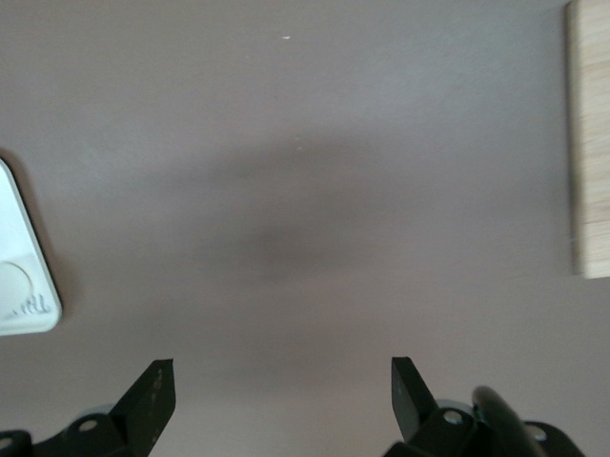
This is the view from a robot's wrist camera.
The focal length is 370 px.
### does the cutting board at x=589, y=143 fall within 700 millimeters of gripper tips
Return JSON.
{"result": true}

### How far left/right must the TCP travel to sit in line with the tray at x=20, y=277 (millimeters)? Return JSON. Use signs: + is right.
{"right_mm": -328}

### Along the approach axis only, how far from the fingertips to the tray at x=20, y=277 (millimeters)? Return JSON.
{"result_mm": 273}

